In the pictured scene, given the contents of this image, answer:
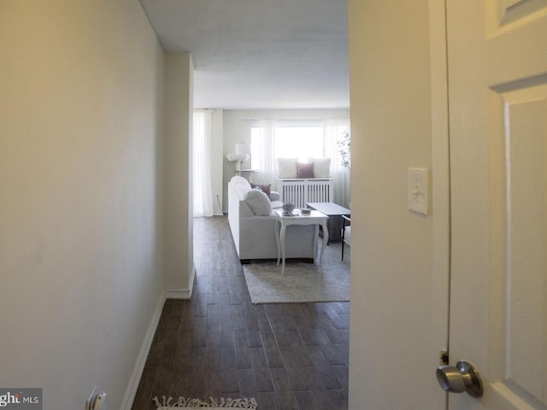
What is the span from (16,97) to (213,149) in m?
7.65

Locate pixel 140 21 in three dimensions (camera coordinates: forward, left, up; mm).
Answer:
(2474, 859, 1191)

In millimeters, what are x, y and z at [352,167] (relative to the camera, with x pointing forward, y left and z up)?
(1419, -298, 141)

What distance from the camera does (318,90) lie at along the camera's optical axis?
584cm

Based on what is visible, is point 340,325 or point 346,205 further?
point 346,205

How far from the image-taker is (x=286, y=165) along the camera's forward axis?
8370 millimetres

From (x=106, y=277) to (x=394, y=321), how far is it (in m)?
1.21

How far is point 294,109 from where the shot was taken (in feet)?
27.7

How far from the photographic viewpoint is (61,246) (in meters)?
1.16

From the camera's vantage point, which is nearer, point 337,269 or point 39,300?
point 39,300

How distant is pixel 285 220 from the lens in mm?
4377

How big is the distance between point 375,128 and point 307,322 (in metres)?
2.23

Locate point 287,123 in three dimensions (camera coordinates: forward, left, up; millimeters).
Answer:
(8588, -332, 1859)

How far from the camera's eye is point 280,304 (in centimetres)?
344

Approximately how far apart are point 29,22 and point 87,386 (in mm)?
1209

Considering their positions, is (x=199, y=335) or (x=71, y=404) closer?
(x=71, y=404)

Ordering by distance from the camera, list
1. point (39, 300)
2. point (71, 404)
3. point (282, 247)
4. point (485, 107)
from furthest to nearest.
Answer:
point (282, 247) > point (71, 404) > point (39, 300) > point (485, 107)

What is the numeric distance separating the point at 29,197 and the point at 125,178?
41.1 inches

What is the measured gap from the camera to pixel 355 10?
1.37 meters

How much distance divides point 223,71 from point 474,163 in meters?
4.20

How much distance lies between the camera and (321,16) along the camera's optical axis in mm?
2765

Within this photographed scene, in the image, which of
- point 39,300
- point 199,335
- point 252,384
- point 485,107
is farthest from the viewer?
point 199,335

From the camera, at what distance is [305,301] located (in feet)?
11.5
